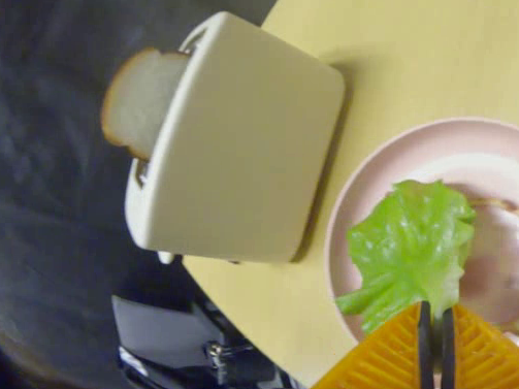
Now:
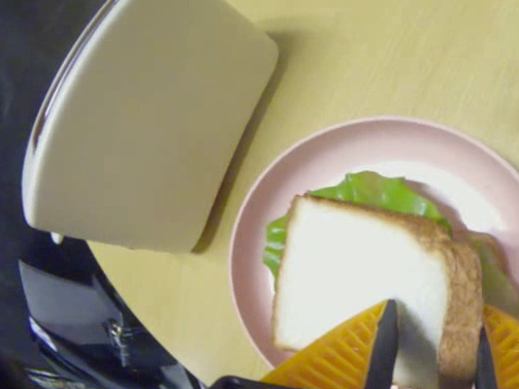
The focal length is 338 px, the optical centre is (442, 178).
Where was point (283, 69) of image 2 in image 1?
[351, 93]
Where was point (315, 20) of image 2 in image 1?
[369, 46]
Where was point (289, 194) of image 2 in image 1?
[372, 197]
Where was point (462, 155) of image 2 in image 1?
[512, 142]
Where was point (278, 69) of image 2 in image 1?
[347, 93]
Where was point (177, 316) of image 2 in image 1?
[278, 319]
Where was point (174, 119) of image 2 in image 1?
[262, 145]
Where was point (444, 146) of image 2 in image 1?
[496, 136]
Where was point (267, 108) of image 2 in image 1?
[344, 128]
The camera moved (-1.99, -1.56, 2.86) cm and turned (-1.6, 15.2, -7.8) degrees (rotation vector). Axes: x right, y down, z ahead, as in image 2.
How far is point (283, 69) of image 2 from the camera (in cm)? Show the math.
Match in image 1: (351, 93)
Lens distortion: too large to triangulate
Estimated depth ~ 27.3 cm
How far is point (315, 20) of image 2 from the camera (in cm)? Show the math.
Match in image 1: (369, 46)
Lens distortion: too large to triangulate
Estimated depth ~ 28.4 cm
